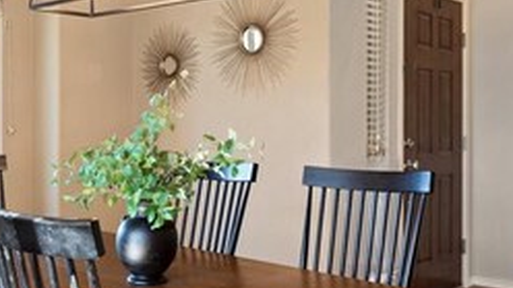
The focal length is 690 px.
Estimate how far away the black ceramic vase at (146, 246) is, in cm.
203.9
